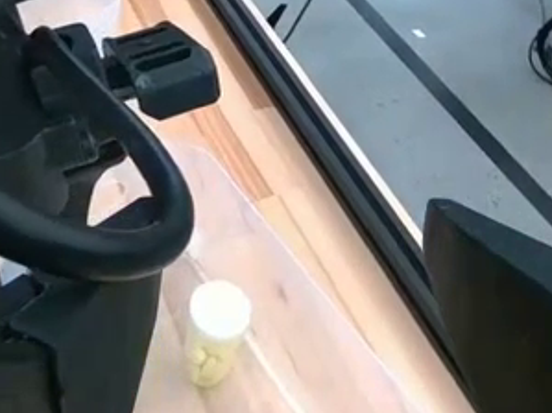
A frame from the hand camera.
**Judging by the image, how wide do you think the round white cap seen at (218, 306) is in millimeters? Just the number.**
26

